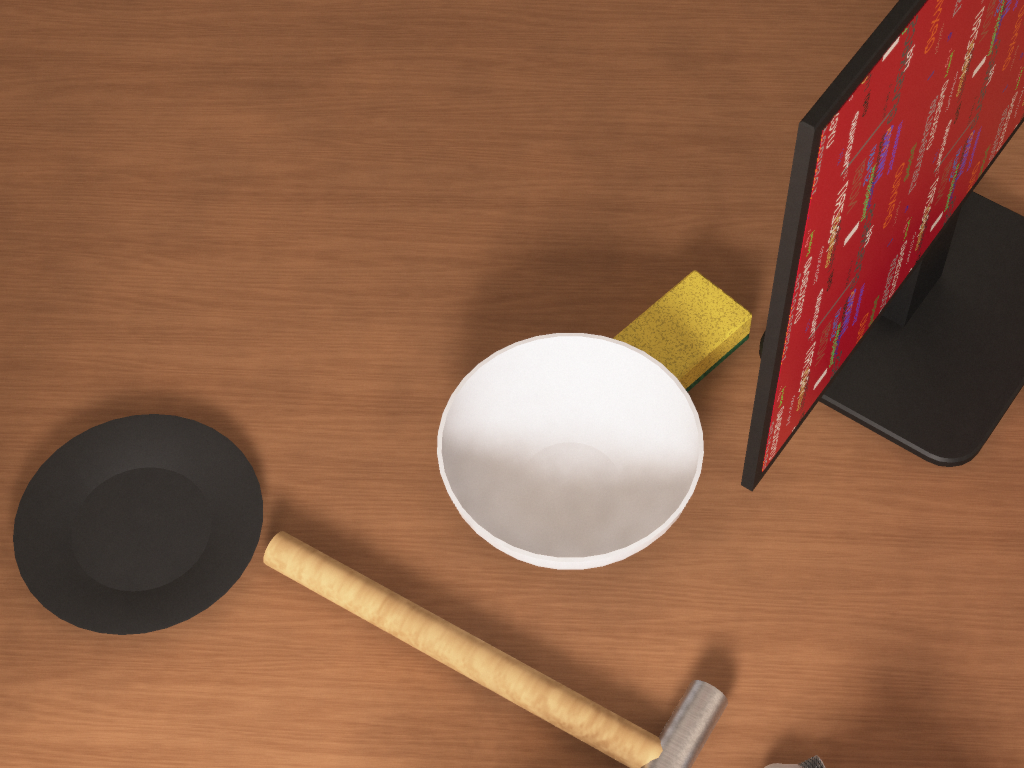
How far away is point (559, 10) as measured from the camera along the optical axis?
1.49 m

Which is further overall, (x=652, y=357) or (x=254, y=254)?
(x=254, y=254)

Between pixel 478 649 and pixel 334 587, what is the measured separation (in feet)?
0.34

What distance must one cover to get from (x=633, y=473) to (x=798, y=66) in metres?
0.40

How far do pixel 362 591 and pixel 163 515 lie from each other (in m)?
0.16

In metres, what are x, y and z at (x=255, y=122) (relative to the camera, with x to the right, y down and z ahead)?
(-0.199, -0.203, 1.432)

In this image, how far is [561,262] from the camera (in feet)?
4.44

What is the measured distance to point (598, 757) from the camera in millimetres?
1147

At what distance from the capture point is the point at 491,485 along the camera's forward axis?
48.86 inches

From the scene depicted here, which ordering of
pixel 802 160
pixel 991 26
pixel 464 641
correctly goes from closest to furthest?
pixel 802 160 → pixel 991 26 → pixel 464 641

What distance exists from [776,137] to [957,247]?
0.17 meters

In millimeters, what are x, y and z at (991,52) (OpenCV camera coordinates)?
(272, -188, 1044)

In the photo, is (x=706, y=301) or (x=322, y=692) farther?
(x=706, y=301)

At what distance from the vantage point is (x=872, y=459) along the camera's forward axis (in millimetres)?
1256

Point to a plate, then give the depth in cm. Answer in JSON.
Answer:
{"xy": [138, 524], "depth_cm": 123.9}

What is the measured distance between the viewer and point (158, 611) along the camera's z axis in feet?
3.92

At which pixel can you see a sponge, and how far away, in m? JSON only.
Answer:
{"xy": [690, 329], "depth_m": 1.280}

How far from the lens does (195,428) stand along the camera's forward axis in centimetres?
126.7

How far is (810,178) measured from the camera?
33.54 inches
